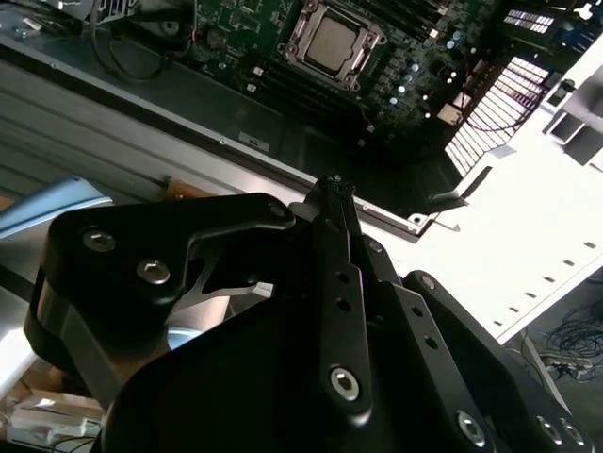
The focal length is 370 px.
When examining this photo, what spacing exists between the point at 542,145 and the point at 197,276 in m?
0.524

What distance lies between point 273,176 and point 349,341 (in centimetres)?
26.4

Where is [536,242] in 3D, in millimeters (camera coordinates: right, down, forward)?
(360, 27, 565)

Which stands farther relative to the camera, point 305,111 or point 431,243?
point 305,111

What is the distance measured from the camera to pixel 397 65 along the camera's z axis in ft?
1.318

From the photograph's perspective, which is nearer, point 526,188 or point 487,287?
point 526,188

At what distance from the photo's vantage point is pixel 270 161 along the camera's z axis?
1.048 feet

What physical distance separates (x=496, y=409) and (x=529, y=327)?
2.205 meters

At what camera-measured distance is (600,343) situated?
1.950 metres

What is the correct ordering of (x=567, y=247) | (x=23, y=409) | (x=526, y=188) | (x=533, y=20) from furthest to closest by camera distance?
(x=23, y=409) > (x=567, y=247) > (x=526, y=188) > (x=533, y=20)

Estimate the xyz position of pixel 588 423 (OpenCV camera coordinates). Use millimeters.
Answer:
(1836, 1268, 2360)

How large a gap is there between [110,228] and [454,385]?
7.6cm

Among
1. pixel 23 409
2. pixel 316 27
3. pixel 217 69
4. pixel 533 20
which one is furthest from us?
pixel 23 409

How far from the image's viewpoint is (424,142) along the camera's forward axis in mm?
452

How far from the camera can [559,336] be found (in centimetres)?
193.7

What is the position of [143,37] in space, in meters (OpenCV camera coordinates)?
(-0.176, -0.210, 0.414)

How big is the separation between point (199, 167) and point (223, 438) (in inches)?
19.48

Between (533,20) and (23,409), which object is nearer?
(533,20)

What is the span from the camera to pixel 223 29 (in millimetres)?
397

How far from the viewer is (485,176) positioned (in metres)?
0.334

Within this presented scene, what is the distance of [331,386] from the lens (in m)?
0.061

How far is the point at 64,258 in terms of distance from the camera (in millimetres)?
69
